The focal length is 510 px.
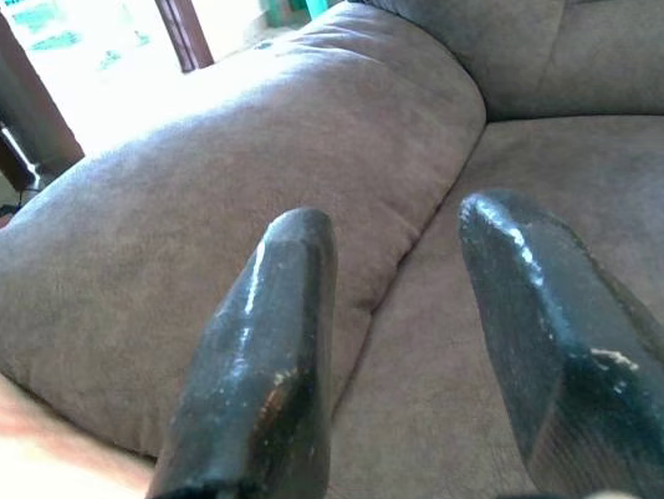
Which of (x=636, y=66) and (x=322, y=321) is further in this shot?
(x=636, y=66)

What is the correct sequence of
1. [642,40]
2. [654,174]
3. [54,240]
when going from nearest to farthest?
1. [54,240]
2. [654,174]
3. [642,40]

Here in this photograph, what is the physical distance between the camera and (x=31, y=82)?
0.924m

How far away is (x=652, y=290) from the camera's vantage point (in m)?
0.326

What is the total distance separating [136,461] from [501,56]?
1.779 feet

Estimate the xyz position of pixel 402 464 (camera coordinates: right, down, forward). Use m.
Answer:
(0.044, 0.136, 0.314)

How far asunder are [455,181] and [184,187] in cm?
28.2

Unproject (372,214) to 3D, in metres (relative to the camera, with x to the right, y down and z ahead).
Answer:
(0.032, -0.029, 0.394)

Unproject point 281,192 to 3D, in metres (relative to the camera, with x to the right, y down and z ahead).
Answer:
(-0.037, -0.042, 0.362)

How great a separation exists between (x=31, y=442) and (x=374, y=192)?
0.932ft

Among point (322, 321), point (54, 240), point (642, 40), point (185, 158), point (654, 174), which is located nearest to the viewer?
point (322, 321)

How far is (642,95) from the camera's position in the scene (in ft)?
1.714

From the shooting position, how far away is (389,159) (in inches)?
17.18

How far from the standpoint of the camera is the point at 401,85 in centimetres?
51.4

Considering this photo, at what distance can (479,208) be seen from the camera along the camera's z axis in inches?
3.52

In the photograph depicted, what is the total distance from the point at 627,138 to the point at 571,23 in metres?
0.147

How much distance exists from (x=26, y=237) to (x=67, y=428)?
12.6cm

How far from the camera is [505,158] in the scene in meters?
0.515

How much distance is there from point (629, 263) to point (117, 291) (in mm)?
345

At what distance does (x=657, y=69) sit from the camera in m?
0.506

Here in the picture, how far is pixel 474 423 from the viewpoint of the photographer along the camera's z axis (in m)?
0.310

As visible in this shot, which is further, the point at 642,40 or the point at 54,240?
the point at 642,40

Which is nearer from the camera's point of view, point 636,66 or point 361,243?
point 361,243
